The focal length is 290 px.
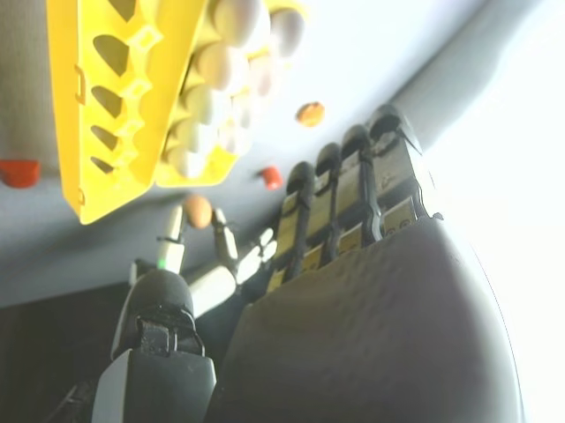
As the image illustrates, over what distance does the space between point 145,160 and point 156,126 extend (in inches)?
1.63

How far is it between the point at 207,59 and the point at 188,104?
3.7 centimetres

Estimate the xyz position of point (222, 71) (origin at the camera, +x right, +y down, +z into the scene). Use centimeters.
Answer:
(-5.0, -9.8, 18.9)

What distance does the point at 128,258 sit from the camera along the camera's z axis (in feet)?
1.60

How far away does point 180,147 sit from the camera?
0.783 ft

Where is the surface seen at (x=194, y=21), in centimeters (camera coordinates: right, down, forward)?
(-5.6, -10.6, 15.1)

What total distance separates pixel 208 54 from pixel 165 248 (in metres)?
0.24

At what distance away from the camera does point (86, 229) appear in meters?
0.38

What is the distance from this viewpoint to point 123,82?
6.43 inches

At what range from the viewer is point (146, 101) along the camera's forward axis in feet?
0.63

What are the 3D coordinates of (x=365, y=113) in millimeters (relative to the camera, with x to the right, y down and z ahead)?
(138, -222, 598)

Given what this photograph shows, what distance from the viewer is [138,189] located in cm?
25.8

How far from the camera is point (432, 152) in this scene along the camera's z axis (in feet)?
2.33

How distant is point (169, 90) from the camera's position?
0.18 meters

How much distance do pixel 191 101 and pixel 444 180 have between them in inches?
25.67

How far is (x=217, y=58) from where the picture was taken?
0.605ft
